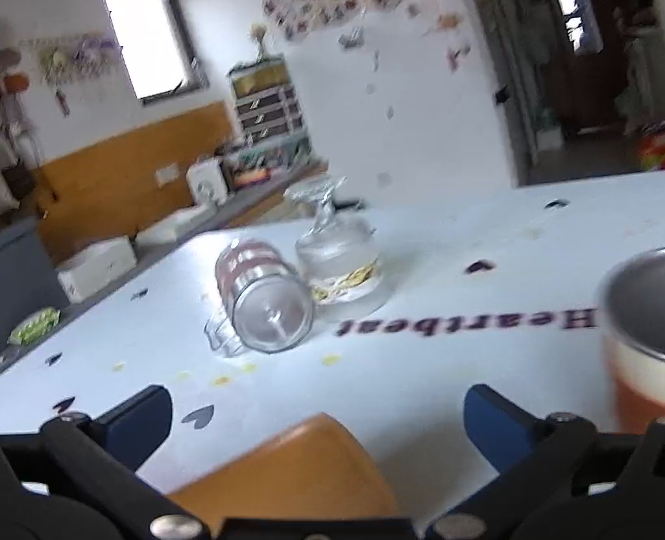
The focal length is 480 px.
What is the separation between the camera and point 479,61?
7.255 feet

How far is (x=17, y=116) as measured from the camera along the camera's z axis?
1719mm

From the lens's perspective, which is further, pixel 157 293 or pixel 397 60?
pixel 397 60

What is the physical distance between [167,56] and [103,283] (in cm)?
173.4

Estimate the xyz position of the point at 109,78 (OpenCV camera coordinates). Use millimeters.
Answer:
(-1151, -996, 2179)

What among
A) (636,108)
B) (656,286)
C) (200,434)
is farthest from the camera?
(636,108)

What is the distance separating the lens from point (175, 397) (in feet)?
1.275

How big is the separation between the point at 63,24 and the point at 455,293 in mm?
2425

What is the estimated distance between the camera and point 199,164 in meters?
2.464

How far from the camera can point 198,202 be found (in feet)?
8.231

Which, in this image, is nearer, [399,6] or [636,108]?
[399,6]

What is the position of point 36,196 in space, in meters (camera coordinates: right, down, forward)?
(-1.292, -0.322, 1.814)

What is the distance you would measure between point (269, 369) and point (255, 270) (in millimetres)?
84

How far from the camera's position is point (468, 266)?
17.86 inches

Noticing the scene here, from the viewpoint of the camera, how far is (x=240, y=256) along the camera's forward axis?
1.470ft

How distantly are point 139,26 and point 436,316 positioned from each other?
9.288ft

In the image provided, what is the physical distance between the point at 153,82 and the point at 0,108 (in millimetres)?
1070

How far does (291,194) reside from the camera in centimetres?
41.7

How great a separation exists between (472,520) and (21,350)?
5.055ft

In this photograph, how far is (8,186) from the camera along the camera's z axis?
161.2 centimetres

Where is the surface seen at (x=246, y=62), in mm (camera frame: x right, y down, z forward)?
(-518, -1269, 2731)

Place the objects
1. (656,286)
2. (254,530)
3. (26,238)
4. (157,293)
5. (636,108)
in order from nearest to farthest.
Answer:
(254,530) → (656,286) → (157,293) → (26,238) → (636,108)

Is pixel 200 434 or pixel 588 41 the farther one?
pixel 588 41
